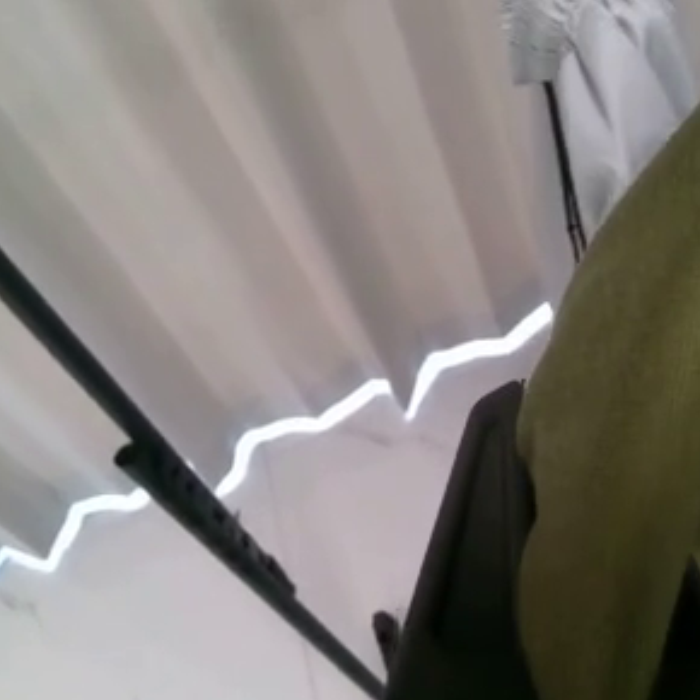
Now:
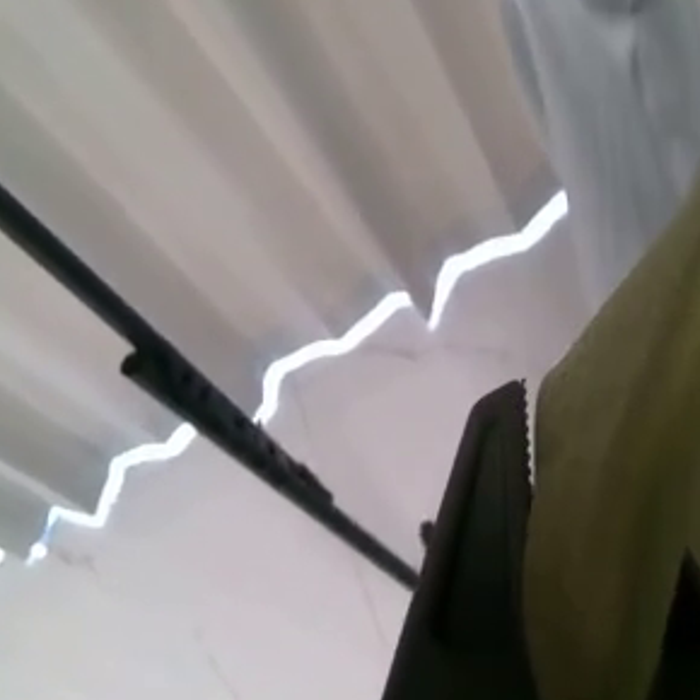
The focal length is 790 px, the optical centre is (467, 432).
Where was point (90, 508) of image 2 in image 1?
[42, 552]
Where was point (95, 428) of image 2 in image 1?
[60, 473]
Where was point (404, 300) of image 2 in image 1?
[384, 387]
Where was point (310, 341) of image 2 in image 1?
[287, 416]
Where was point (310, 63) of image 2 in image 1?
[326, 163]
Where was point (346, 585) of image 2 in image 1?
[291, 665]
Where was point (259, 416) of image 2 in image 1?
[225, 485]
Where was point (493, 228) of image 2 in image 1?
[478, 330]
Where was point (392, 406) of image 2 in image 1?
[359, 490]
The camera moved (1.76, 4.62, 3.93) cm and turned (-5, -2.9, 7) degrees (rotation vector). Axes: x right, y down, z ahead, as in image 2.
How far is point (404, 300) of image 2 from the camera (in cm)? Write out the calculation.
In image 1: (384, 387)
Lens distortion: small
Without the rotation = (384, 387) rotated by (5, 2.9, -7) degrees = (415, 326)
Shift in y = 326 - 300 = 26 px
Pixels from centre = 326 - 432 = -106 px
Depth = (focal length × move down - pixels from centre × move ahead) / shift = (790 × 4.62 - (-106) × 3.93) / 26 = (3649.8 - (-416.58)) / 26 = 4066.38 / 26 = 156.4 cm
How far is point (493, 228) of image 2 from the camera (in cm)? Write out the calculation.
In image 1: (478, 330)
Lens distortion: small
Without the rotation = (478, 330) rotated by (5, 2.9, -7) degrees = (501, 256)
Shift in y = 256 - 228 = 28 px
Pixels from centre = 256 - 432 = -176 px
Depth = (focal length × move down - pixels from centre × move ahead) / shift = (790 × 4.62 - (-176) × 3.93) / 28 = (3649.8 - (-691.68)) / 28 = 4341.48 / 28 = 155.1 cm
